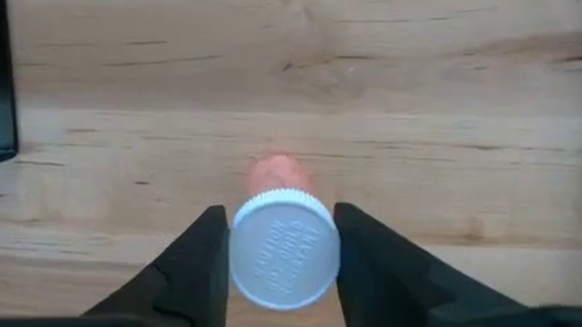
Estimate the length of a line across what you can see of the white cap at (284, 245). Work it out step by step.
Actual size ≈ 2.6 cm
Edges: (284, 188), (284, 309)
Apparent size = 309 − 188 = 121 px
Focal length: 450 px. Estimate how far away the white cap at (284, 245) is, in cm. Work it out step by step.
Depth = focal length × actual size ÷ apparent size = 450 × 2.6 ÷ 121 = 9.7 cm
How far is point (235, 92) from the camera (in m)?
0.158
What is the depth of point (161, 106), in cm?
16.1
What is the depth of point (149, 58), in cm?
15.8
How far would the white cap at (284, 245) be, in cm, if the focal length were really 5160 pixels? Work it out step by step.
Depth = focal length × actual size ÷ apparent size = 5160 × 2.6 ÷ 121 = 110.9 cm
